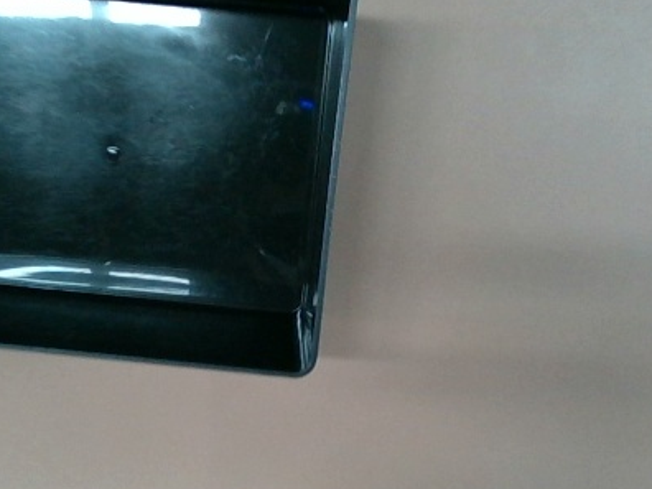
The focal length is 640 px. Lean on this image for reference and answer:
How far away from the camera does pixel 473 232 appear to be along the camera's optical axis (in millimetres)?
486

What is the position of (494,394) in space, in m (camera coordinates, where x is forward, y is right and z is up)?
(0.515, 0.135, -0.121)

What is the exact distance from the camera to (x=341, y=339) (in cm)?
50.3

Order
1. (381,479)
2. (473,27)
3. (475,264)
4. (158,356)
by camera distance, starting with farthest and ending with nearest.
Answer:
(381,479) → (475,264) → (473,27) → (158,356)

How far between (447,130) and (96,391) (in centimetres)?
34.4

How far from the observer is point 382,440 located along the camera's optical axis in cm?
52.3

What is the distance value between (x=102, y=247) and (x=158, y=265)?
1.79 inches

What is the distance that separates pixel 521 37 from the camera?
1.499 feet

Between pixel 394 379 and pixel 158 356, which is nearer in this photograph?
pixel 158 356

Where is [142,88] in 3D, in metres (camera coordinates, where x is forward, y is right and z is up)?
(0.456, -0.131, 0.111)

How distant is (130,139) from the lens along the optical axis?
46.4 centimetres

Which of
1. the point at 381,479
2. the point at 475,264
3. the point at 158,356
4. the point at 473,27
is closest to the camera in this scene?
the point at 158,356

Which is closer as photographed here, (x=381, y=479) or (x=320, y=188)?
(x=320, y=188)

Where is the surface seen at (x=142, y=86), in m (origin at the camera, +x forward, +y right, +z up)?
(0.456, -0.131, 0.112)

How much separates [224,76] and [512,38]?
199mm

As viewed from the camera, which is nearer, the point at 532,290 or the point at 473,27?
the point at 473,27

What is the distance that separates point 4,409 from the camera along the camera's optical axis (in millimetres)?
509

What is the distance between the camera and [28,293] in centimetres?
48.1

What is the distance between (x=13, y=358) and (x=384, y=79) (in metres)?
0.36

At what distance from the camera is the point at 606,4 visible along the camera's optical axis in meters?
0.45

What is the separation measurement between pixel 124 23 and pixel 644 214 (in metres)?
0.40

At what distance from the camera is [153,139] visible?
1.522 feet

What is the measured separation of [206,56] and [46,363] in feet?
0.90
